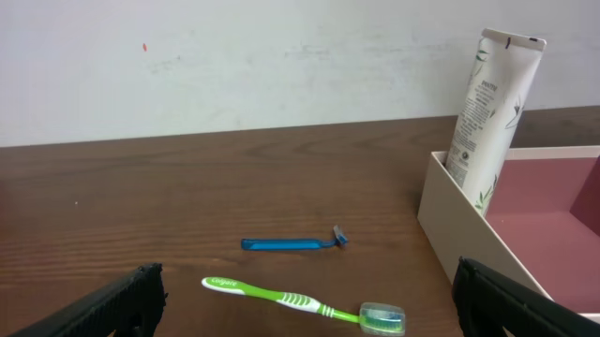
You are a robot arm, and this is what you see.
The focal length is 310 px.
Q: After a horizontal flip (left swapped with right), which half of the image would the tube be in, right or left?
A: left
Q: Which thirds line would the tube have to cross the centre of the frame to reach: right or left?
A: left
